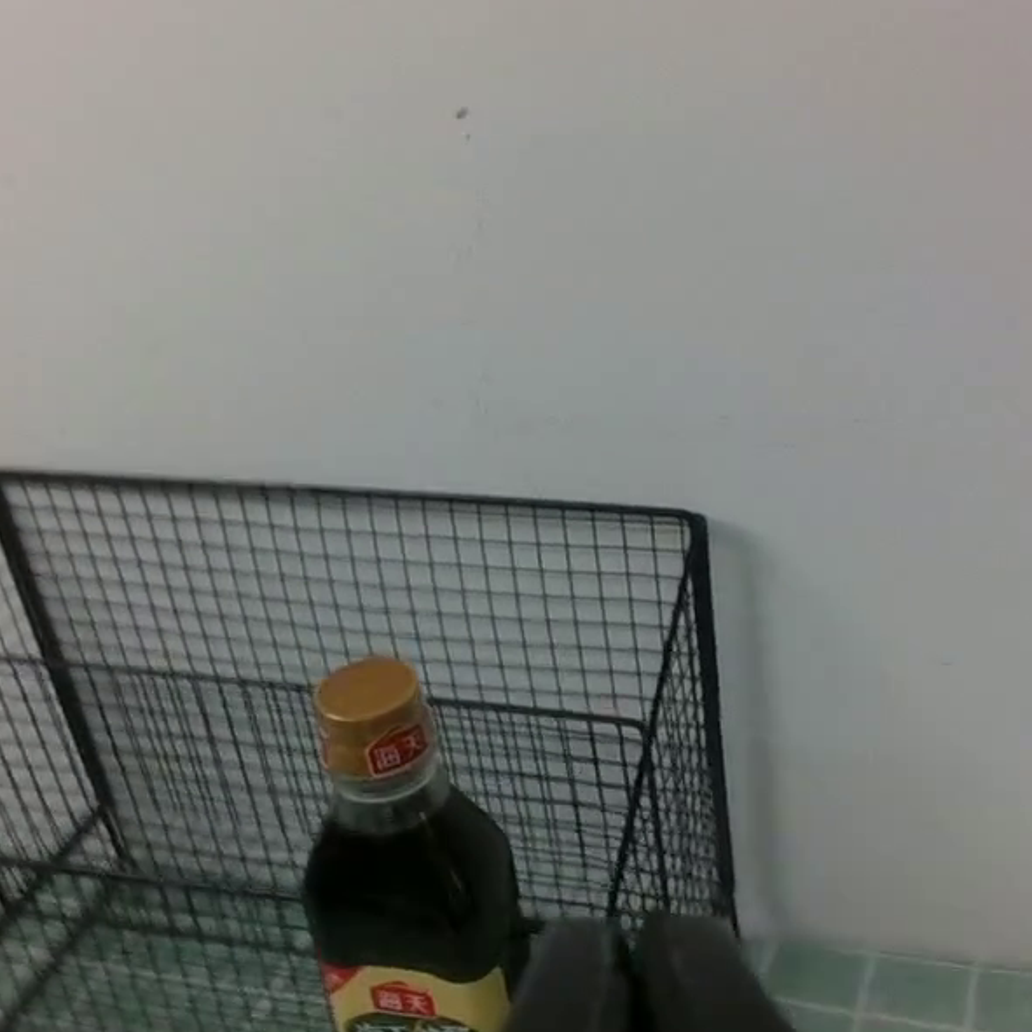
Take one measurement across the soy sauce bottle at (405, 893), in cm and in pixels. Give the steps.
Physical size ≈ 7.1 cm
Edges: (307, 918), (514, 866)
Apparent size = sqrt((514 - 307)^2 + (918 - 866)^2) = 213 px
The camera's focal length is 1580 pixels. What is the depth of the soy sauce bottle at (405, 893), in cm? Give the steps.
Distance from the camera = focal length * physical size / apparent size = 1580 * 7.1 / 213 = 52.7 cm
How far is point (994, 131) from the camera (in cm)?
53.6
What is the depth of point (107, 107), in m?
0.635
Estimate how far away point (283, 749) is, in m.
0.818
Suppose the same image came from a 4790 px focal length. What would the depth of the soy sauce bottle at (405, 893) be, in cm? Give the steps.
Distance from the camera = focal length * physical size / apparent size = 4790 * 7.1 / 213 = 159.7 cm
